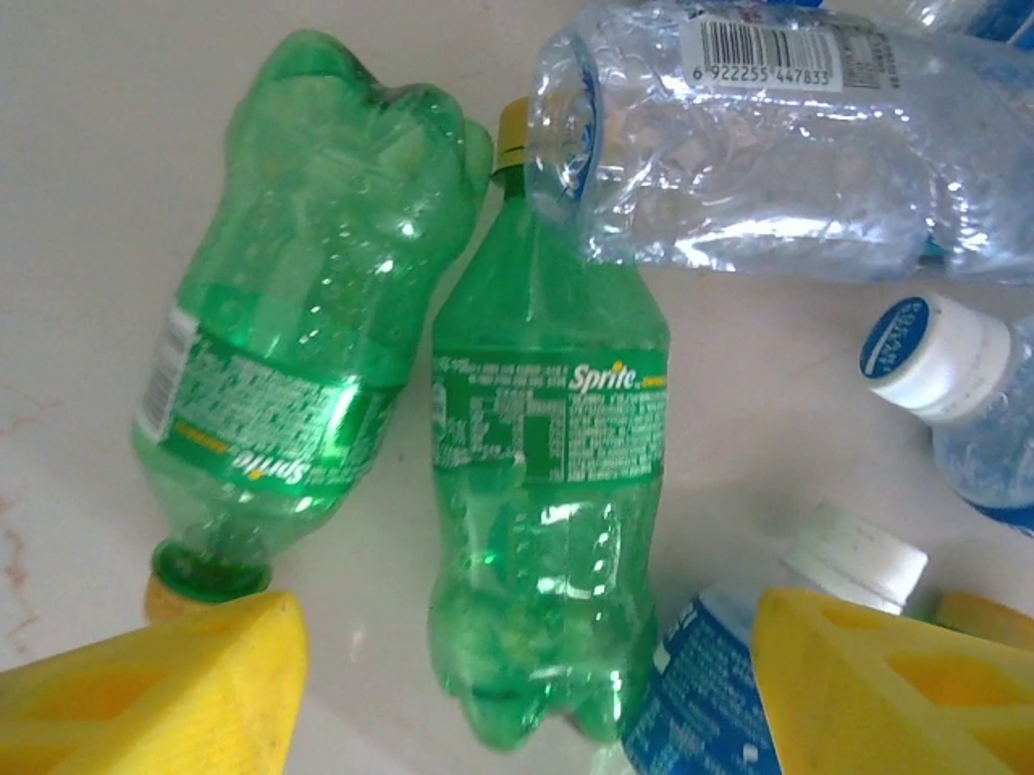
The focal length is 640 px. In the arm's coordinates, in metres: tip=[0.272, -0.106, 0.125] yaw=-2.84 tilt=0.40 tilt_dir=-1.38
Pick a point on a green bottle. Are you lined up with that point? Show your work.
Green bottle: at (551, 343)
Going straight down, the gripper lands at: (517, 527)
Error right in the image ≈ 0.008 m
Error up in the image ≈ 0.042 m
Image right, in the arm's axes = (cos(yaw), sin(yaw)) = (cos(-2.84), sin(-2.84)) = (-0.955, -0.297)
Image up, in the arm's axes = (-sin(yaw), cos(yaw)) = (0.297, -0.955)
Move = error right · image right + error up · image up = 0.008 · (-0.955, -0.297) + 0.042 · (0.297, -0.955) = (0.005, -0.042) m
New position = tip + move = (0.272, -0.106) + (0.005, -0.042) = (0.277, -0.148) m
Length of the move = √(0.005² + (-0.042)²) = 0.042 m
Lined up (within 0.02 m)? 0.042 ≥ 0.02, so no
